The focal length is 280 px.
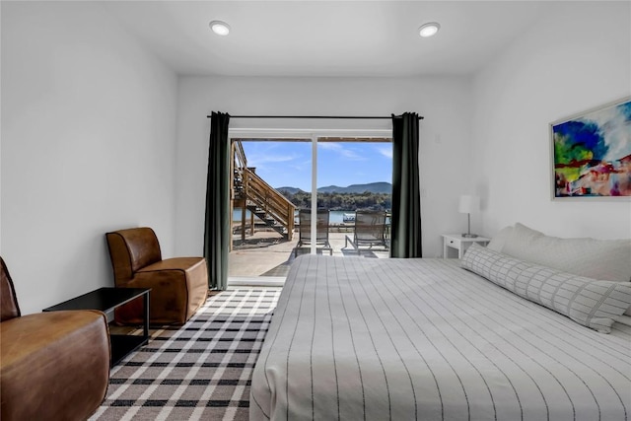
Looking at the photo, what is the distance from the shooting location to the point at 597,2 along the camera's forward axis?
6.29 ft

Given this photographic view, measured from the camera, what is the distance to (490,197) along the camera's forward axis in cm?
317

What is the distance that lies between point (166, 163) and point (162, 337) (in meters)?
2.06

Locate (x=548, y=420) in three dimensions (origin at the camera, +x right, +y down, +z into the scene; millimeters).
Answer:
(619, 557, 741)

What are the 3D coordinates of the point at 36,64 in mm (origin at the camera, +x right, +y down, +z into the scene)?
(-1803, -944, 1807)

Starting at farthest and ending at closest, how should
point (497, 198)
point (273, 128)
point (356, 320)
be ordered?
point (273, 128), point (497, 198), point (356, 320)

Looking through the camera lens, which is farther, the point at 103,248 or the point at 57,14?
the point at 103,248

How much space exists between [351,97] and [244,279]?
2.79 m

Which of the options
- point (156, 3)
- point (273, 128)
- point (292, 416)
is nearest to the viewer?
point (292, 416)

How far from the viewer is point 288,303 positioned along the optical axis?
4.54ft

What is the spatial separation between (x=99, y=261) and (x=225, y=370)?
1496mm

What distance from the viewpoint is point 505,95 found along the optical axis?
114 inches

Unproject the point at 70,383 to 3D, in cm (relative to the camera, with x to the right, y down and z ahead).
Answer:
(-110, 77, 125)

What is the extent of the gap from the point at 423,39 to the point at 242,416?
338cm

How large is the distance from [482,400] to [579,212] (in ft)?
6.68

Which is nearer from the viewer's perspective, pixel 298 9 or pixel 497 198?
pixel 298 9

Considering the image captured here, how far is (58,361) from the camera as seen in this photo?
1202mm

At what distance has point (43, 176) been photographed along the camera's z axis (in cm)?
187

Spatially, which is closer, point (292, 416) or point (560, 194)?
point (292, 416)

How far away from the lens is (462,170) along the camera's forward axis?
3596 mm

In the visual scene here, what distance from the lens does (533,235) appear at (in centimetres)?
189

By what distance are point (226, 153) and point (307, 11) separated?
6.09ft

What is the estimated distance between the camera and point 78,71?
7.00 ft
